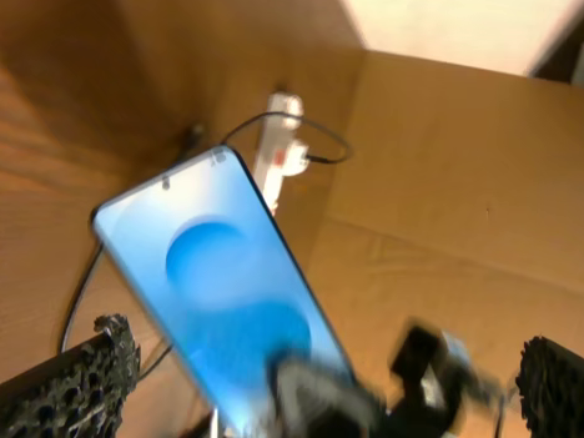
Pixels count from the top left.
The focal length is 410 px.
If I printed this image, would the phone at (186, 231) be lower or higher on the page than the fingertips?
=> Higher
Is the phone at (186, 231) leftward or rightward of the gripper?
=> Left
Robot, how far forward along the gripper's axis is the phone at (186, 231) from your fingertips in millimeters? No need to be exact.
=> 111 millimeters
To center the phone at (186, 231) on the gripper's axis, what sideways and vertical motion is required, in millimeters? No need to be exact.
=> Left 73 millimeters, down 27 millimeters
